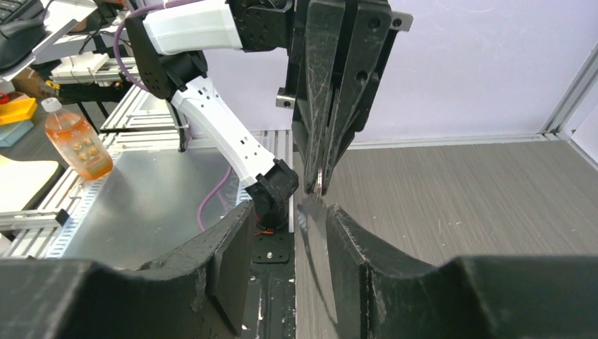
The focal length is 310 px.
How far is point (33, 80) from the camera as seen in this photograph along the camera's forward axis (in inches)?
94.42

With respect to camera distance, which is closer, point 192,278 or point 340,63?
point 192,278

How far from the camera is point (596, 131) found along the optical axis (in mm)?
741

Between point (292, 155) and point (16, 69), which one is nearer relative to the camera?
point (16, 69)

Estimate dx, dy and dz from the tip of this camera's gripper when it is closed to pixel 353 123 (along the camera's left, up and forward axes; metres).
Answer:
(-0.051, 0.060, 0.104)

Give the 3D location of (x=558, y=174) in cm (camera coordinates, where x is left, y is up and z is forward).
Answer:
(-60.9, -0.2, 69.7)

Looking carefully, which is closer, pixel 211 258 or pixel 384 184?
pixel 211 258

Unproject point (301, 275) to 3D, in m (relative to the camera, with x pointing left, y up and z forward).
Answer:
(-0.011, -0.185, 0.552)

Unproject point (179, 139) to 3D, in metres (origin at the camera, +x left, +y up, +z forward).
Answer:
(0.325, 0.095, 0.854)

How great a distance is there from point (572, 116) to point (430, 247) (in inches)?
23.51

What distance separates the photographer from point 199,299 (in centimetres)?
6.3

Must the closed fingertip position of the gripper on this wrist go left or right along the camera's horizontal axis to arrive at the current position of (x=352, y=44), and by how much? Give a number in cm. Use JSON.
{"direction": "right", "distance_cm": 3.9}

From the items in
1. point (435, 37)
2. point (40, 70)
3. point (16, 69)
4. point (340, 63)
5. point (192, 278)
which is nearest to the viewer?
point (192, 278)

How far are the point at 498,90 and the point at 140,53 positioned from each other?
2.702 feet

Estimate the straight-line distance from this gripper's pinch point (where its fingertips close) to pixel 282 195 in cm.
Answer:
38.7

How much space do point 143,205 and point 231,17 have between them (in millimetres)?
511

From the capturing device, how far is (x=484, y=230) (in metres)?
0.599

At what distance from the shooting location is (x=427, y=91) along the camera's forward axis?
2.562 feet

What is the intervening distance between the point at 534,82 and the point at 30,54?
3.397 ft

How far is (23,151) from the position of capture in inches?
83.39

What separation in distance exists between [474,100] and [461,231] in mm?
394

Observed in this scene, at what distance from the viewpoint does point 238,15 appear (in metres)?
0.317

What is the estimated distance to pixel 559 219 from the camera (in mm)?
607

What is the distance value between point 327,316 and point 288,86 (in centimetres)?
39.6

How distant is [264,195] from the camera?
528 mm

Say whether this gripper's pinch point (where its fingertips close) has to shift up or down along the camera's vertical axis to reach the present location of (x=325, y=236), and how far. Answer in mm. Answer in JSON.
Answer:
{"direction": "down", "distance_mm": 107}

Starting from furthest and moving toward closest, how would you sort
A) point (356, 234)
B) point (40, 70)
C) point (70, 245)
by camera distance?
1. point (40, 70)
2. point (70, 245)
3. point (356, 234)
